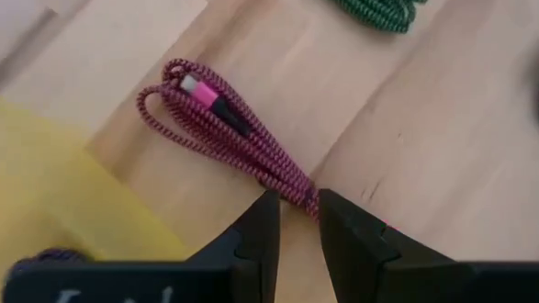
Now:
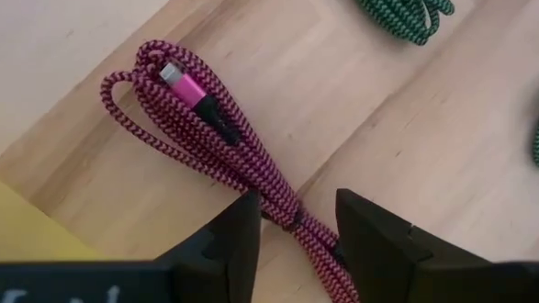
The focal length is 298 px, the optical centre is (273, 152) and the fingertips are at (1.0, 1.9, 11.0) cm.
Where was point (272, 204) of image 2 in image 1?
[286, 185]
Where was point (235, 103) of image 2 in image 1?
[244, 102]
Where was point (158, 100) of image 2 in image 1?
[181, 105]
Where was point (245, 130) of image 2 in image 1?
[254, 123]
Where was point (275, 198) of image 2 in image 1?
[288, 179]
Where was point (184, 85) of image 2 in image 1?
[200, 91]
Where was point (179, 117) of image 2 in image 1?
[199, 116]
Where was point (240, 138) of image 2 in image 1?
[250, 130]
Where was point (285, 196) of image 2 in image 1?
[295, 177]
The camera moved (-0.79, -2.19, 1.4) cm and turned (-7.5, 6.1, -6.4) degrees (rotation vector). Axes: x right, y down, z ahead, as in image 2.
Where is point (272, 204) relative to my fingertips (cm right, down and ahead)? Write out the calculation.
In image 1: (286, 185)
Lens distortion: small
Corrected for the turn = (286, 185) rotated by (7.5, -6.1, 6.4) degrees = (253, 145)
Disparity in y = 145 - 204 = -59 px
Pixels from centre = 145 - 152 = -7 px
Depth = (focal length * move down - pixels from centre * move ahead) / disparity = (298 * (-2.19) - (-7) * 1.4) / (-59) = (-652.62 - (-9.8)) / (-59) = -642.82 / (-59) = 10.9 cm
Right of the camera = (x - centre x) * depth / focal length = (272 - 273) * 10.9 / 298 = 0.0 cm
Down from the camera = (y - centre y) * depth / focal length = (204 - 152) * 10.9 / 298 = 1.9 cm
From the fingertips = (right, down, depth) - fingertips = (0.0, 1.9, 10.9) - (1.0, 1.9, 11.0) = (-1.0, 0.0, -0.1) cm
If I closed now, would that point be between the fingertips? yes
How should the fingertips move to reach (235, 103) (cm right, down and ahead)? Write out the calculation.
In image 1: (244, 102)
Lens distortion: small
Corrected for the turn = (244, 102) rotated by (7.5, -6.1, 6.4) degrees = (218, 55)
Disparity in y = 55 - 103 = -48 px
Pixels from centre = 55 - 152 = -97 px
Depth = (focal length * move down - pixels from centre * move ahead) / disparity = (298 * (-2.19) - (-97) * 1.4) / (-48) = (-652.62 - (-135.8)) / (-48) = -516.82 / (-48) = 10.8 cm
Right of the camera = (x - centre x) * depth / focal length = (235 - 273) * 10.8 / 298 = -1.4 cm
Down from the camera = (y - centre y) * depth / focal length = (103 - 152) * 10.8 / 298 = -1.8 cm
From the fingertips = (right, down, depth) - fingertips = (-1.4, -1.8, 10.8) - (1.0, 1.9, 11.0) = (-2.4, -3.7, -0.2) cm
If I closed now, would that point be between the fingertips? no
